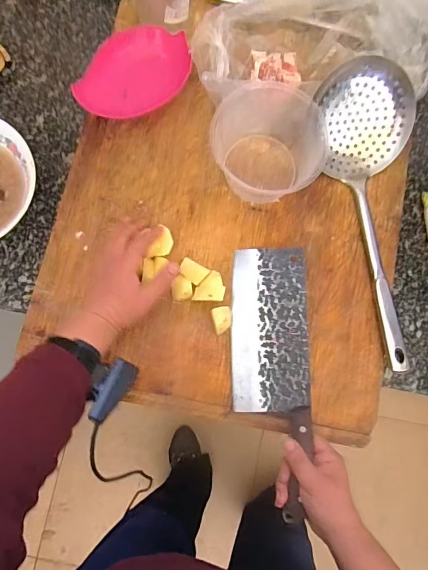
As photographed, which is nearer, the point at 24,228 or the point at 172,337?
the point at 172,337

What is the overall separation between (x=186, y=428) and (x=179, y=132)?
3.188 ft

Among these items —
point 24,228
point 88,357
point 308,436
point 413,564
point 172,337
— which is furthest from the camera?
point 413,564

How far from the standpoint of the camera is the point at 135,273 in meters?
0.458

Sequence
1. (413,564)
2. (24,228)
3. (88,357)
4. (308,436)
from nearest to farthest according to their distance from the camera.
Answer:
(88,357), (308,436), (24,228), (413,564)

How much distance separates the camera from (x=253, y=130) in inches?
21.06

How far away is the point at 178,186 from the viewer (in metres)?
0.531

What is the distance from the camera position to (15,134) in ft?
1.695

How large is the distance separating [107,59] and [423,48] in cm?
40.1

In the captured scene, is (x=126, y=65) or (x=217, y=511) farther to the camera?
(x=217, y=511)

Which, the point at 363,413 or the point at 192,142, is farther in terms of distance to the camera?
the point at 192,142

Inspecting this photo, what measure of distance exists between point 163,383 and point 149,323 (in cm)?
7.7

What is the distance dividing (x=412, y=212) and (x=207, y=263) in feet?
1.042

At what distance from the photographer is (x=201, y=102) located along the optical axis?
1.802 ft

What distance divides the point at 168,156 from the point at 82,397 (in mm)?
336

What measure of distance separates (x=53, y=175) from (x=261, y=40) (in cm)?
34.1

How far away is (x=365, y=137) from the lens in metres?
0.534

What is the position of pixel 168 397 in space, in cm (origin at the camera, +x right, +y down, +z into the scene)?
(-5.8, 14.3, 48.8)

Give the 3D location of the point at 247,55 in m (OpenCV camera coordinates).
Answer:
(0.045, -0.309, 0.534)

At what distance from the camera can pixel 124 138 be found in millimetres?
541

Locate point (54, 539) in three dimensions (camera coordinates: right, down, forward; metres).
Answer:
(-0.494, 0.789, 1.183)

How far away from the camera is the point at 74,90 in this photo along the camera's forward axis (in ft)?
1.675

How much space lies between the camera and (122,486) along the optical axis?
127.8 centimetres
